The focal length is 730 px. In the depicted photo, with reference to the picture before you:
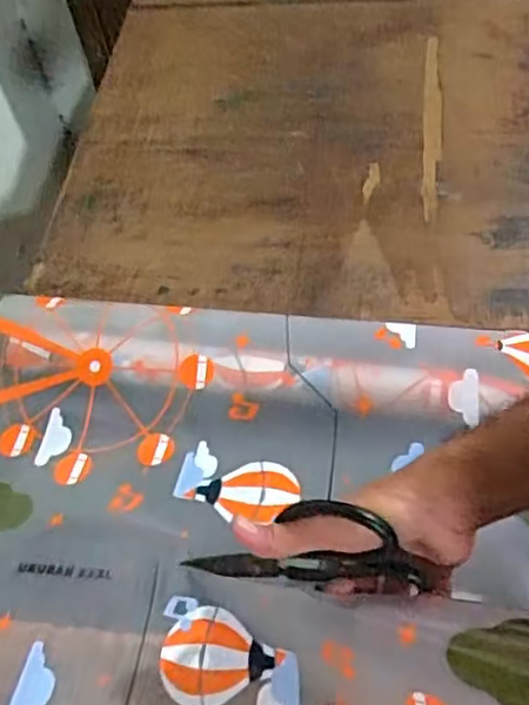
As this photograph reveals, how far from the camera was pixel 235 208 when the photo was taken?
0.791m

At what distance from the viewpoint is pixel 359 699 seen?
1.582 feet

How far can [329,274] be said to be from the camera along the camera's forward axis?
2.440 ft

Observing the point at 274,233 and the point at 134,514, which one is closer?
the point at 134,514

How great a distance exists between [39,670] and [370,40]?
816mm

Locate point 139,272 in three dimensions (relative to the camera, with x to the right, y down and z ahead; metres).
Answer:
(-0.133, -0.087, 0.777)

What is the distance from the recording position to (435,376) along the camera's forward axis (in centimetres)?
62.5

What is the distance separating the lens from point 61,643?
566mm

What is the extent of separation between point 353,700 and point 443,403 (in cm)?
23.8

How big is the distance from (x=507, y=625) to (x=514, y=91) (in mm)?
632

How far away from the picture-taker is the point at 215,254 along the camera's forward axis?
2.521ft

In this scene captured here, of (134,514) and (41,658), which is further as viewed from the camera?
(134,514)

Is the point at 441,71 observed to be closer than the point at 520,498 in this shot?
No

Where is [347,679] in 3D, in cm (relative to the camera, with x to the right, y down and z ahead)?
(5.3, 20.6, 48.7)

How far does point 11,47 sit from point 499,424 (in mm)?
1369

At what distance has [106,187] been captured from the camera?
32.84 inches

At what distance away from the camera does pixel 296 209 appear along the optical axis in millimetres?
787

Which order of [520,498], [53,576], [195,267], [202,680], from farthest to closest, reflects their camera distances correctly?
[195,267], [53,576], [202,680], [520,498]

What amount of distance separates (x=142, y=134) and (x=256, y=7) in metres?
0.288

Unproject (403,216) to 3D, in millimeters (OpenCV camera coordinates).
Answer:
(150, -147, 767)

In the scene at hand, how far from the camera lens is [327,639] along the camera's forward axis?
1.626 ft

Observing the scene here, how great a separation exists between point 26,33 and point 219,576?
126.0 centimetres

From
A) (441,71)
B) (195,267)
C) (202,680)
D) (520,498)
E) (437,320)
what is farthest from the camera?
(441,71)
